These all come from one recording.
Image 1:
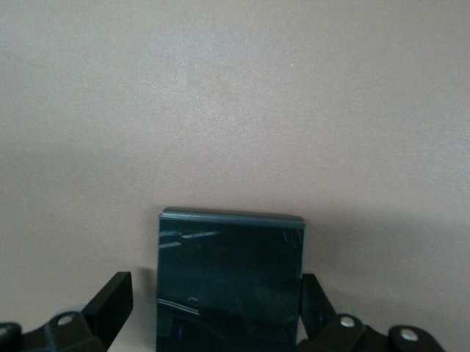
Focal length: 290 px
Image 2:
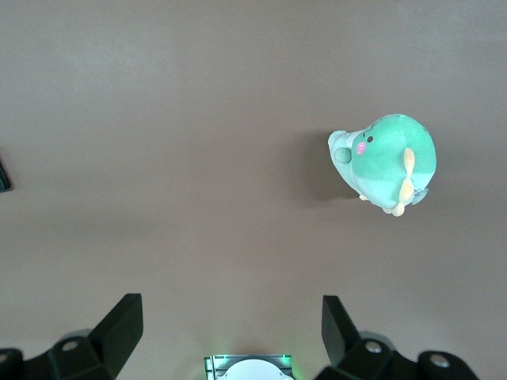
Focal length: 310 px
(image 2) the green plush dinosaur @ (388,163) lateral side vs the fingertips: right
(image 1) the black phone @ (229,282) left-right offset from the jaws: right 7 mm
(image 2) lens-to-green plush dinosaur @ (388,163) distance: 380 mm
